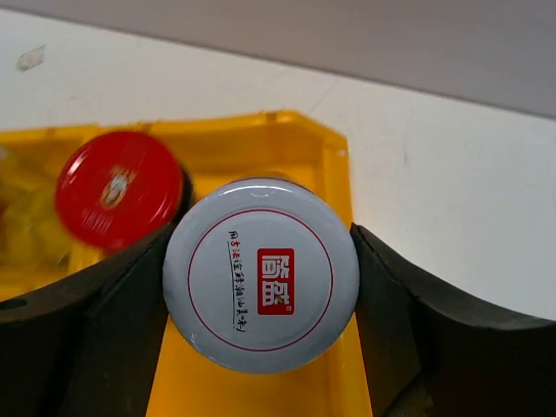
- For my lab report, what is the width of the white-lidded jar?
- 5.8 centimetres.
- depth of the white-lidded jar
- 11.7 centimetres.
